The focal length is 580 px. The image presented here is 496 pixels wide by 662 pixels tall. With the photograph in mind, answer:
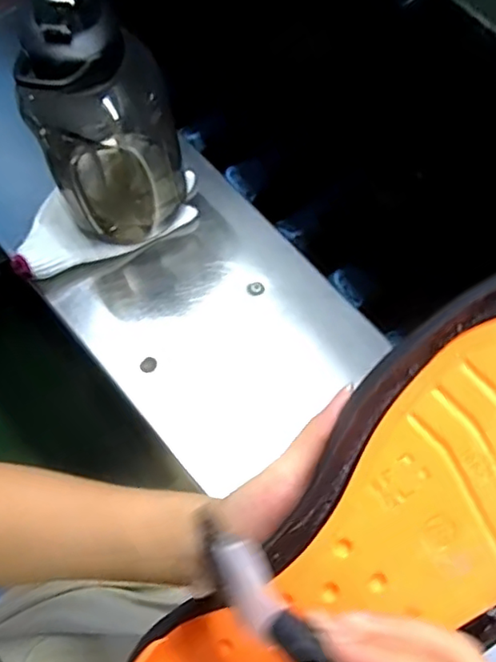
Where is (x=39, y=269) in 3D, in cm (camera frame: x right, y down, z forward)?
(-20.7, -5.0, 62.4)

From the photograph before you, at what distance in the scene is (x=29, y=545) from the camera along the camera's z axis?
29.8 cm

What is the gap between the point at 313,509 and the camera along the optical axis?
248mm

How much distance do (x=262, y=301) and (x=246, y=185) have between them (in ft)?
0.635

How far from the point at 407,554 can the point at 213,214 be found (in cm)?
49.5

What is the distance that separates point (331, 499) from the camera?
251 mm

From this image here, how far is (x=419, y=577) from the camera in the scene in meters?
0.239

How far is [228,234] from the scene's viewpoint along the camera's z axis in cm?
66.4

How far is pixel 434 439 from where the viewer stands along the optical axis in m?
0.248

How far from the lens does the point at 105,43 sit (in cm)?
50.7

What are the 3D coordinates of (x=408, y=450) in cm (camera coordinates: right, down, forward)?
(7.2, 5.5, 25.0)

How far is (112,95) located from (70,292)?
0.205m

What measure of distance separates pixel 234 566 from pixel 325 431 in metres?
0.079

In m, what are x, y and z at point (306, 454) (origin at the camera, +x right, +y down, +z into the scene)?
(0.028, 0.059, 0.260)

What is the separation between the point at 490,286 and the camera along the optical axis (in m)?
0.236

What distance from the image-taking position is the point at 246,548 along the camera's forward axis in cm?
20.7
